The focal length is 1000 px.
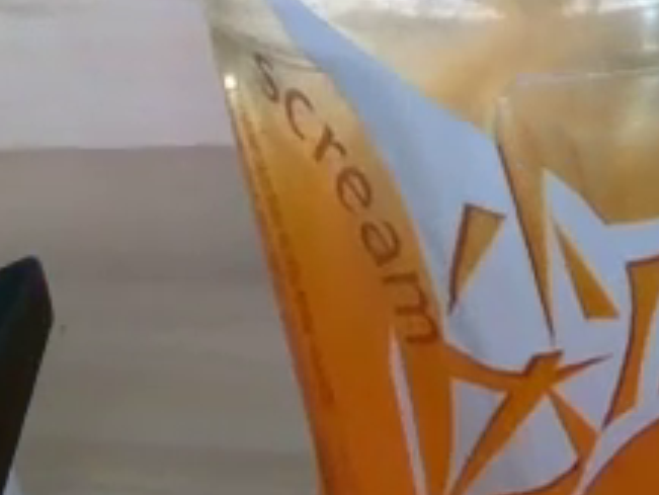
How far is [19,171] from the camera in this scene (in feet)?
1.60

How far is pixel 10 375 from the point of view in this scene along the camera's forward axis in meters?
0.11

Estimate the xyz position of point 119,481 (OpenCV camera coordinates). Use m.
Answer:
(-0.056, 0.064, 0.267)

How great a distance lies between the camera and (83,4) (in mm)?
473

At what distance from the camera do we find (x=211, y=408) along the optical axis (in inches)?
11.51

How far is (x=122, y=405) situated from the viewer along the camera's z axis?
11.77 inches

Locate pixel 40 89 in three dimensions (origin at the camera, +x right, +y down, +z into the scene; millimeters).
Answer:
(-139, -75, 498)

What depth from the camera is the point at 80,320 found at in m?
0.35

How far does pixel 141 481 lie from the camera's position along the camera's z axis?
0.27 metres

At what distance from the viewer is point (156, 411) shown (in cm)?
29.4

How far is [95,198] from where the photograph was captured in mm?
448
